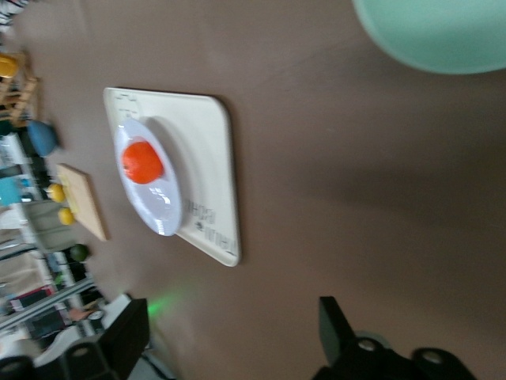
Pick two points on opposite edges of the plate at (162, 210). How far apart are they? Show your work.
True span ≈ 23.3 cm
Edge pixels: (127, 119), (170, 235)
Span in the image = √((170 − 127)² + (235 − 119)²) = 124 px
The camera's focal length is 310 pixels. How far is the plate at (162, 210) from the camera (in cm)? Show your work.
Distance from the camera = focal length × true span ÷ span in the image = 310 × 23.3 ÷ 124 = 58.2 cm
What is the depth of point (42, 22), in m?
0.798
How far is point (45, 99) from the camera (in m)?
1.046
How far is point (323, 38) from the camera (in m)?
0.269
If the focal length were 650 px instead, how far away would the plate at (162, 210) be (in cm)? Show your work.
Distance from the camera = focal length × true span ÷ span in the image = 650 × 23.3 ÷ 124 = 122.1 cm
